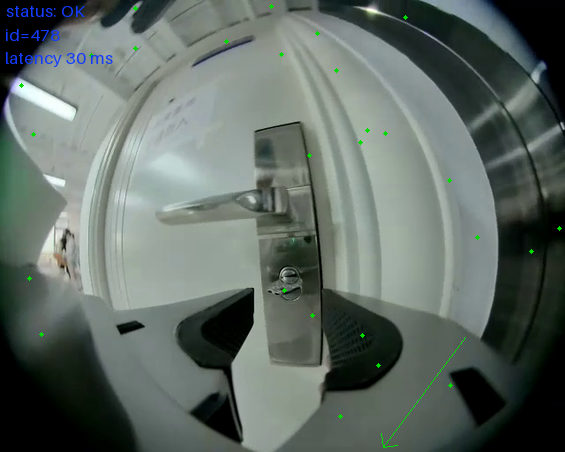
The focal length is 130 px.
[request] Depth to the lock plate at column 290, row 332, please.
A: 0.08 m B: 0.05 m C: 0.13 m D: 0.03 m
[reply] C
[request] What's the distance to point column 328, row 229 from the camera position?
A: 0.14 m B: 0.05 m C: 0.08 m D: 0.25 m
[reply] A
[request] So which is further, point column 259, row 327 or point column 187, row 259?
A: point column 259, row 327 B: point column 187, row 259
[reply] B
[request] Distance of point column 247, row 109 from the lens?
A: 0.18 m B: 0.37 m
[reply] A
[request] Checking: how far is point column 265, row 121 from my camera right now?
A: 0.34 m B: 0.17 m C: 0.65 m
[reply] B
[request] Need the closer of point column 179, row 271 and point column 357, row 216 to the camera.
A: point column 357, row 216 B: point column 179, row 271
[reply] A
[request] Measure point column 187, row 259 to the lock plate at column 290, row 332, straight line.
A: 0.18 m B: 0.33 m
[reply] A
